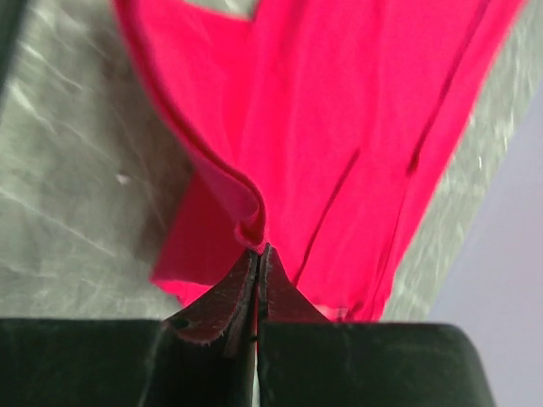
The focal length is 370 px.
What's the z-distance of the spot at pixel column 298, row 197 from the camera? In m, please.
0.356 meters

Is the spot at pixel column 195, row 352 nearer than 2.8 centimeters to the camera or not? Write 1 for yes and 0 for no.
0

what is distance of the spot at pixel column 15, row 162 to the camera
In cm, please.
20.5 centimeters

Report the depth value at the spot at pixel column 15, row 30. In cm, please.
18.6 centimeters

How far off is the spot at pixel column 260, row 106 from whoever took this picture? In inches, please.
11.5 inches

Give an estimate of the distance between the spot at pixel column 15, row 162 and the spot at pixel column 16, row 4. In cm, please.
8.0 centimeters

